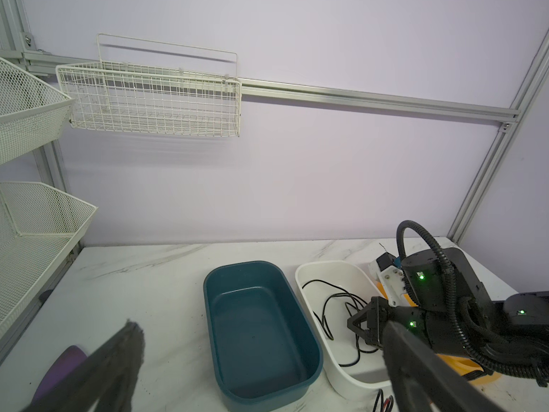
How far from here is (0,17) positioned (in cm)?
38.1

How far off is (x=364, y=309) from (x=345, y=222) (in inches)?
14.46

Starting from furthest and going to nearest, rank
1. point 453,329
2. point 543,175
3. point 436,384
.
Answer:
point 543,175
point 453,329
point 436,384

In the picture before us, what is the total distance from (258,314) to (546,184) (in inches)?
31.80

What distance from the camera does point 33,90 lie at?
32.2cm

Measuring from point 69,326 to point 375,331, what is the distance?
0.526 meters

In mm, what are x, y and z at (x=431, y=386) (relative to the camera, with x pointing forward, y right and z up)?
(73, 45, -49)

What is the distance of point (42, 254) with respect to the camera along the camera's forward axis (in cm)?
37.7

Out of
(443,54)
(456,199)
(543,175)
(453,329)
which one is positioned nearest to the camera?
(453,329)

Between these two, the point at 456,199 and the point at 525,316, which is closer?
the point at 525,316

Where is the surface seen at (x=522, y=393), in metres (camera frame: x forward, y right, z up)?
(0.434, 0.422, -0.299)

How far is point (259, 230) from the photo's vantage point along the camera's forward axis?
71.8 cm

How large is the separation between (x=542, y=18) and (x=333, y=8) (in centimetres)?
54.1

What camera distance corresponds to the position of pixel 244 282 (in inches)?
20.82

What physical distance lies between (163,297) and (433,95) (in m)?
0.795

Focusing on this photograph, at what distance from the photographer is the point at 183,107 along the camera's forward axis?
51.9 cm

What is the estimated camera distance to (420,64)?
1.938 ft

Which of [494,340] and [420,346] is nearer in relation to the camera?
[420,346]

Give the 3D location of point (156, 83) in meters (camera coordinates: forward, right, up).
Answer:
(0.477, -0.241, 0.234)

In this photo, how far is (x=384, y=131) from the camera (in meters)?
0.658

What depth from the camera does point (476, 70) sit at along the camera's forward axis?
62.8cm

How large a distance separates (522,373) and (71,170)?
808 millimetres

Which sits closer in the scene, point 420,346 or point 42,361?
point 420,346
